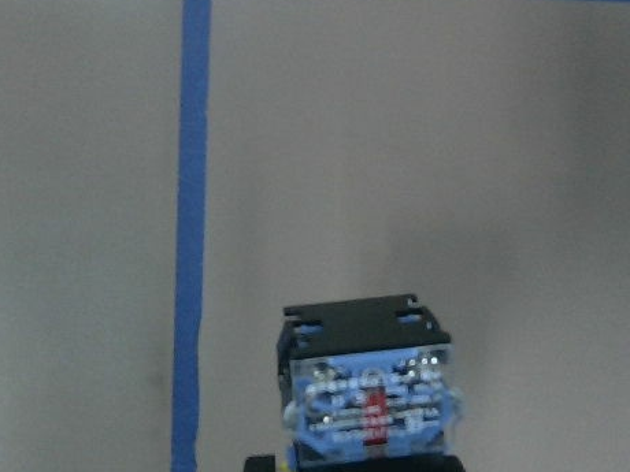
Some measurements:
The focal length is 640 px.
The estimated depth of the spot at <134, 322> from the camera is 23 centimetres.
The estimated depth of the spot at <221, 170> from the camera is 23 centimetres.
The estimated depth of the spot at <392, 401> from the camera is 12 centimetres.
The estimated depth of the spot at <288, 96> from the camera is 23 centimetres.
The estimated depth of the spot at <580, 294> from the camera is 23 centimetres.
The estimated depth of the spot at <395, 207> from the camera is 23 centimetres.
